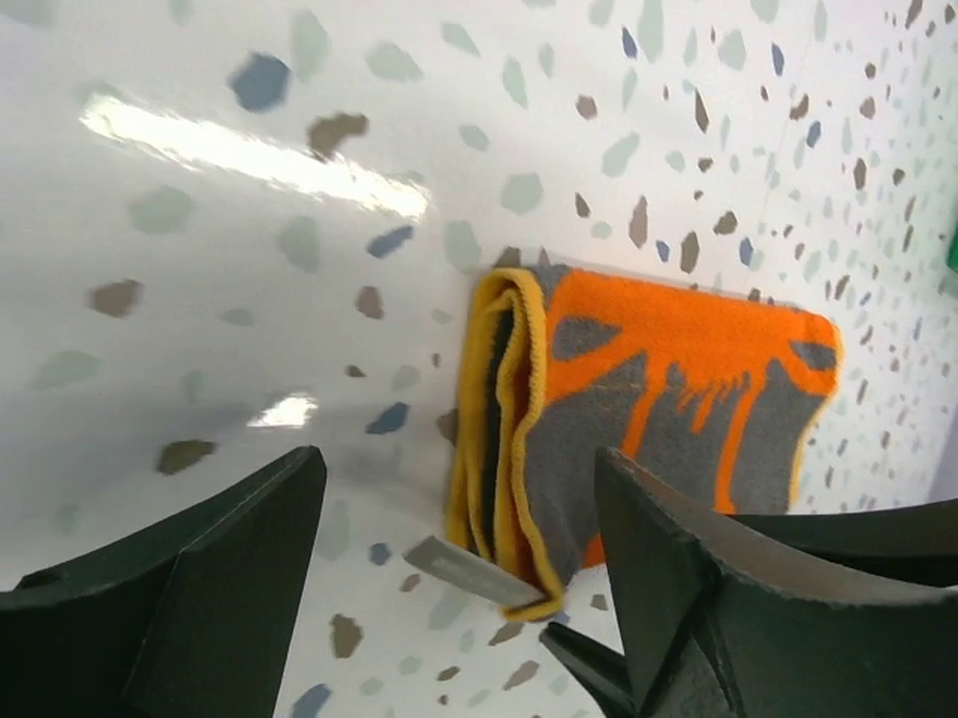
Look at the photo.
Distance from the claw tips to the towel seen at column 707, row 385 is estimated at 0.169 m.
